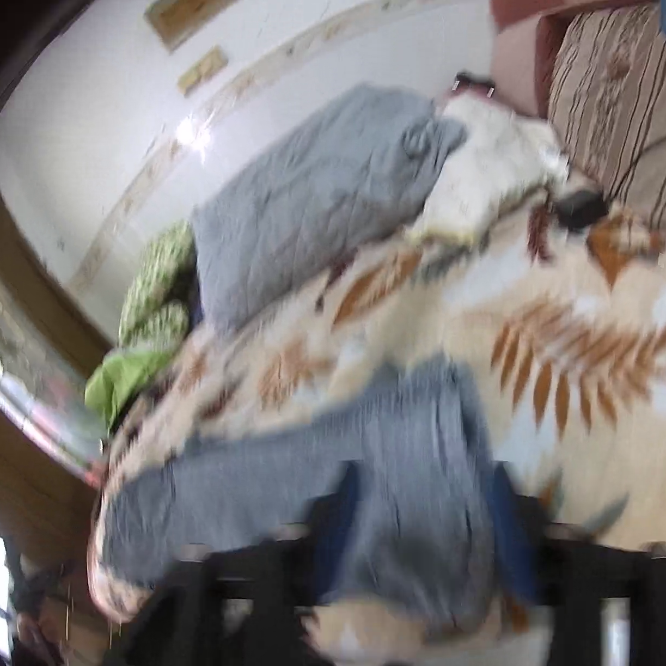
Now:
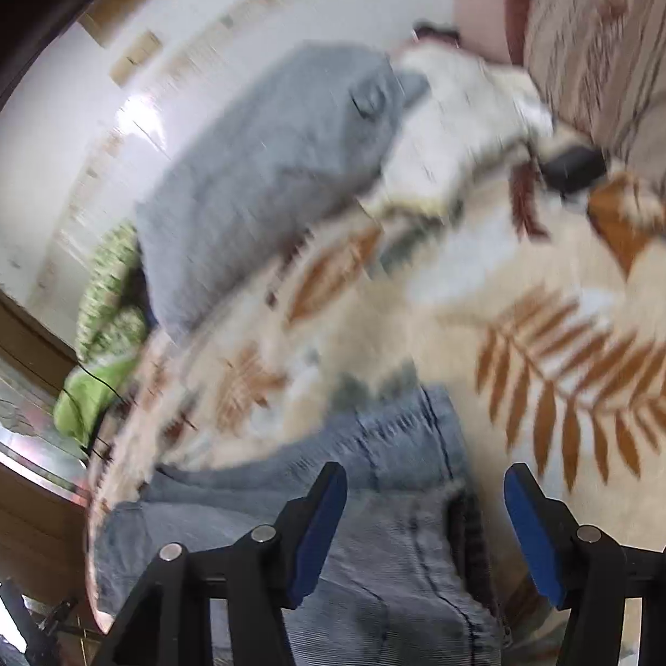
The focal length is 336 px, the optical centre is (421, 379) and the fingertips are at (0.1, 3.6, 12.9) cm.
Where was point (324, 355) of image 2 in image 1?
[370, 343]
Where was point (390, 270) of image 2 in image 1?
[427, 283]
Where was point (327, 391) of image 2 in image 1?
[369, 366]
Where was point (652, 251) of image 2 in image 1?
[633, 267]
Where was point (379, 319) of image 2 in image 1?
[417, 318]
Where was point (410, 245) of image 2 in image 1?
[444, 265]
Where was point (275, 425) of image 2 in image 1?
[319, 398]
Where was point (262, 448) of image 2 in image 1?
[304, 418]
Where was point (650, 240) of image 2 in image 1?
[632, 259]
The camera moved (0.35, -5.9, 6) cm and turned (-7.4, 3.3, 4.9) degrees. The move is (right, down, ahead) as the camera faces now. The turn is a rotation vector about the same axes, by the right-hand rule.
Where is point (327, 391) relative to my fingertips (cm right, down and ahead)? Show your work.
Match in image 1: (369, 366)
Lens distortion: small
With the camera's turn undone = (369, 366) rotated by (7.4, -3.3, -4.9) degrees = (345, 327)
Parallax in y = 327 - 391 = -64 px
Pixels from centre = 327 - 379 = -52 px
Depth = (focal length · move down - pixels from centre · move ahead) / parallax = (336 · (-5.9) - (-52) · 6) / (-64) = (-1982.4 - (-312)) / (-64) = -1670.4 / (-64) = 26.1 cm
Right of the camera ≈ -7.6 cm
Down from the camera ≈ 1.0 cm
Offset = (right, down, depth) - fingertips = (-7.6, 1.0, 26.1) - (0.1, 3.6, 12.9) = (-7.7, -2.6, 13.2) cm
Between the fingers? no
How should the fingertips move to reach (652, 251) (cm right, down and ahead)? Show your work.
Match in image 1: (633, 267)
Lens distortion: large, but it has little effect on this depth
With the camera's turn undone = (633, 267) rotated by (7.4, -3.3, -4.9) degrees = (606, 203)
Parallax in y = 203 - 251 = -48 px
Pixels from centre = 203 - 379 = -176 px
Depth = (focal length · move down - pixels from centre · move ahead) / parallax = (336 · (-5.9) - (-176) · 6) / (-48) = (-1982.4 - (-1056)) / (-48) = -926.4 / (-48) = 19.3 cm
Right of the camera ≈ 17.2 cm
Down from the camera ≈ -9.5 cm
Offset = (right, down, depth) - fingertips = (17.2, -9.5, 19.3) - (0.1, 3.6, 12.9) = (17.1, -13.1, 6.4) cm
Between the fingers? no
